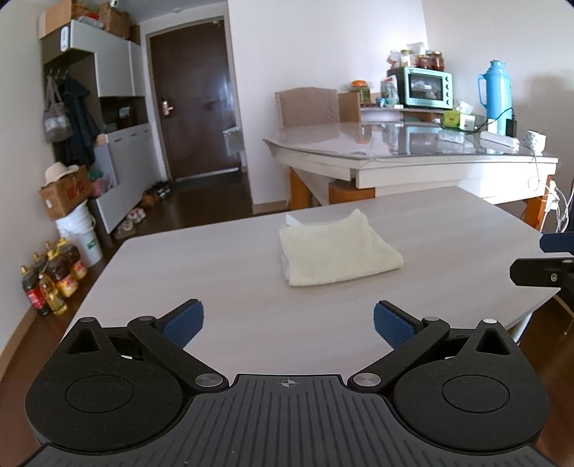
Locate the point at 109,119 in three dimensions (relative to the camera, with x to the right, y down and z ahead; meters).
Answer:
(-1.938, -1.292, 2.249)

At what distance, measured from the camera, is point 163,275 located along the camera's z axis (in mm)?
364

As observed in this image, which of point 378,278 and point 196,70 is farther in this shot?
point 196,70

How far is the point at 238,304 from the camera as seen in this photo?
11.77 inches

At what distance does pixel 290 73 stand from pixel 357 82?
485mm

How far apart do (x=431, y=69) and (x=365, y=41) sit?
1.779 ft

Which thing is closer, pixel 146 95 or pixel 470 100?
pixel 470 100

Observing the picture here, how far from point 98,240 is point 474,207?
235.2cm

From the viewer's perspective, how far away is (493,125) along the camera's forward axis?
28.02 inches

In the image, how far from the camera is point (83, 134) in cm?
160.7

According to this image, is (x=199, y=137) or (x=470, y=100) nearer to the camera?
(x=470, y=100)

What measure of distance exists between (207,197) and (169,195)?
0.62m

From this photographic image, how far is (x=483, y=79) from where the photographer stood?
75.9cm

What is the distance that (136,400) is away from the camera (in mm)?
44

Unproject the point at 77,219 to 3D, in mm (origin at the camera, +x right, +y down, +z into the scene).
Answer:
(-1483, -129, 1468)

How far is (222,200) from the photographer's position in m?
2.49

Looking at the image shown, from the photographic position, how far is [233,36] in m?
1.48

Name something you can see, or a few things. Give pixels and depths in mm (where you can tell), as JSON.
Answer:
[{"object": "cream towel", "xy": [337, 253], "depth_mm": 363}, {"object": "glass-topped white table", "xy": [413, 147]}, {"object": "chair", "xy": [309, 108], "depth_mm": 1640}, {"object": "teal oven", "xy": [425, 88], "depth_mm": 1541}, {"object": "pale wood table", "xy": [222, 287], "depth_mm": 331}, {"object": "blue thermos", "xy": [497, 92]}]
